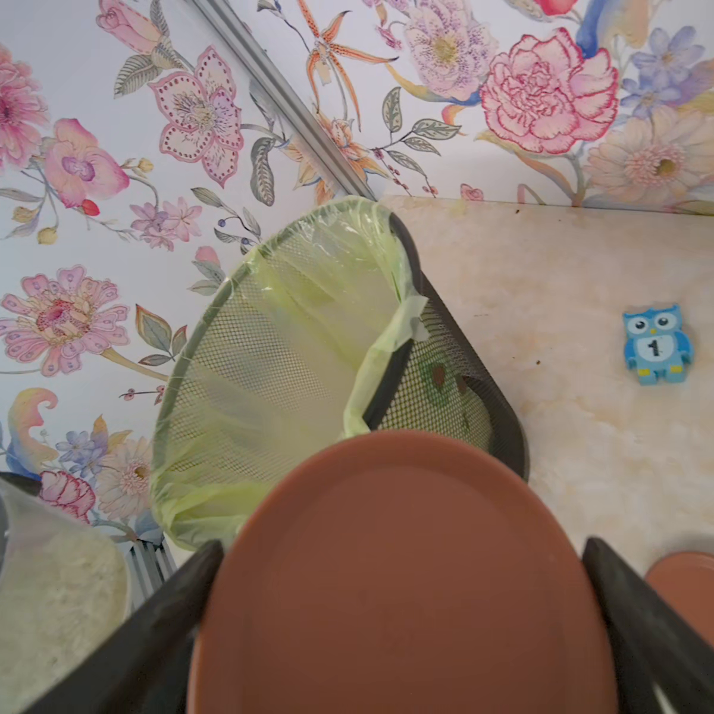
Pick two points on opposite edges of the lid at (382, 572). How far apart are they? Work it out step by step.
Real span ≈ 7.4 cm
Edge pixels: (219, 572), (584, 572)
Apparent span = 584 - 219 = 365 px
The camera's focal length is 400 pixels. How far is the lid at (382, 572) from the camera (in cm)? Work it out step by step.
Distance = focal length × real span / apparent span = 400 × 7.4 / 365 = 8.1 cm
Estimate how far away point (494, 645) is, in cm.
7.7
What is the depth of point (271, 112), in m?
0.681
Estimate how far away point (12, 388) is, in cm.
55.5
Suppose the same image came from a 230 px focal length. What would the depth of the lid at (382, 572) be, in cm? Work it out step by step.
Distance = focal length × real span / apparent span = 230 × 7.4 / 365 = 4.7 cm
